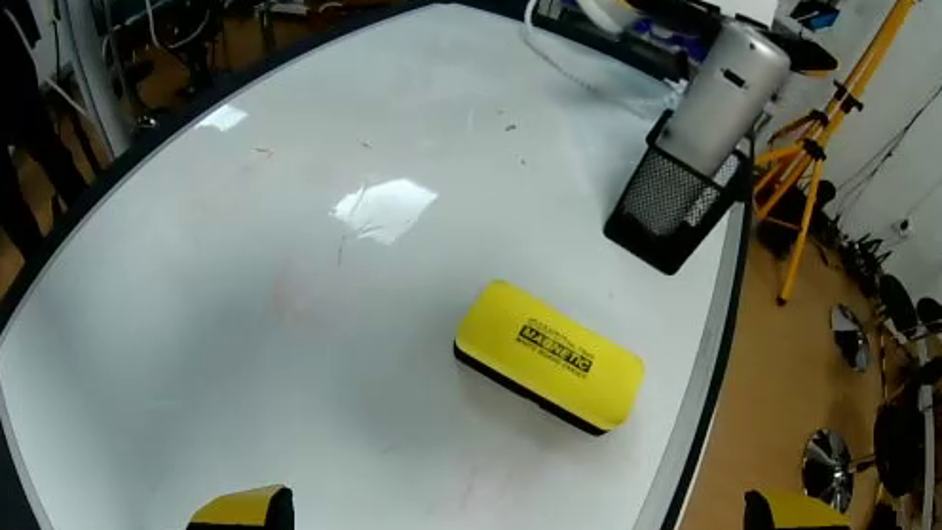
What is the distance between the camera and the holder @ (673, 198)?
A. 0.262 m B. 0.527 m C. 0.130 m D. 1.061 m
A
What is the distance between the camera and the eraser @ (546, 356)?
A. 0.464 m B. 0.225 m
B
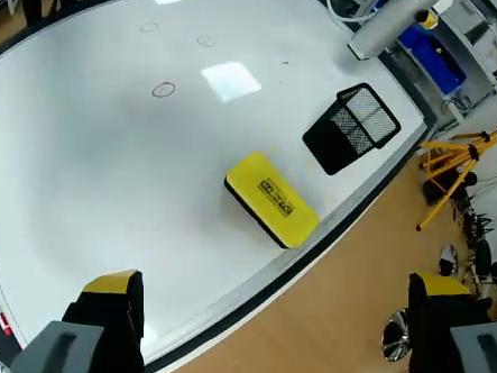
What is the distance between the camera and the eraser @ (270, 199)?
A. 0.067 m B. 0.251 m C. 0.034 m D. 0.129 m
B
